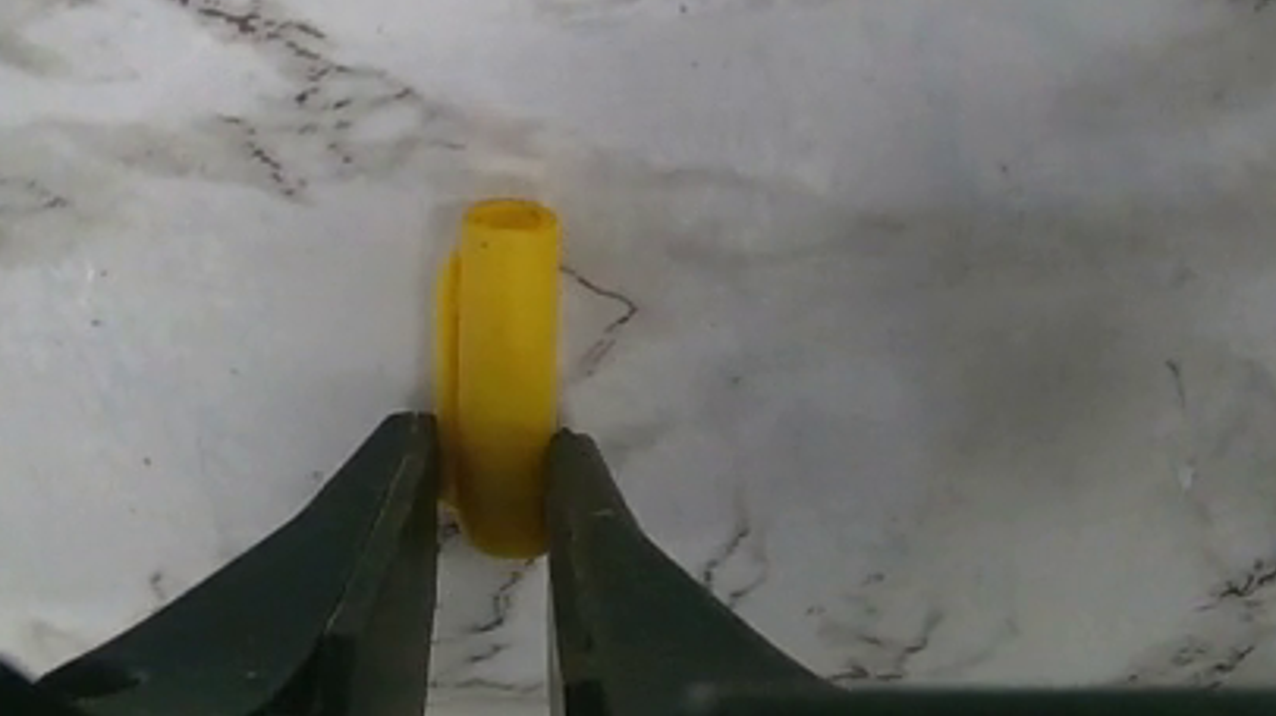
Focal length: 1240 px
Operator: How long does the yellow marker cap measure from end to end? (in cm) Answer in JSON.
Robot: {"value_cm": 4.2}
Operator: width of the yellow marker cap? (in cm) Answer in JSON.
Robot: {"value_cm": 1.4}
